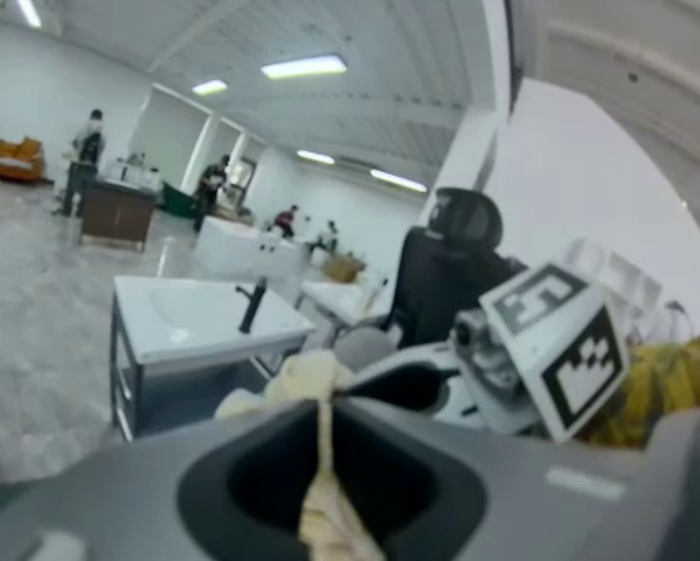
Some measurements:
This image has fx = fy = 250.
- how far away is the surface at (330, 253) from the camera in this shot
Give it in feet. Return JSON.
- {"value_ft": 18.0}
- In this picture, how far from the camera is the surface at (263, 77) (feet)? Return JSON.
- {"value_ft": 9.5}
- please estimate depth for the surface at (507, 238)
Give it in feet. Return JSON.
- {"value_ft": 7.5}
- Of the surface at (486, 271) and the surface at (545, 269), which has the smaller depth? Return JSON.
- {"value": "surface at (545, 269)"}
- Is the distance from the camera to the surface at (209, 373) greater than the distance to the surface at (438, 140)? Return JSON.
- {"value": false}
